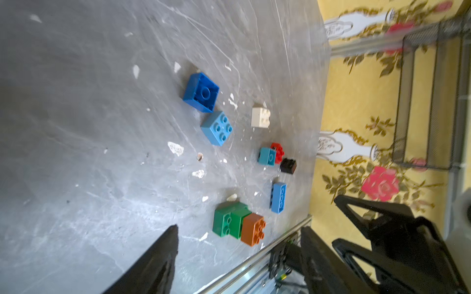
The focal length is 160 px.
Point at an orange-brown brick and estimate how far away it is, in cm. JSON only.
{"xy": [254, 224], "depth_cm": 22.7}
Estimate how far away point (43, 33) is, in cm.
10.7
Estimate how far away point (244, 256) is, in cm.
33.0
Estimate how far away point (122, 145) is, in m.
0.15
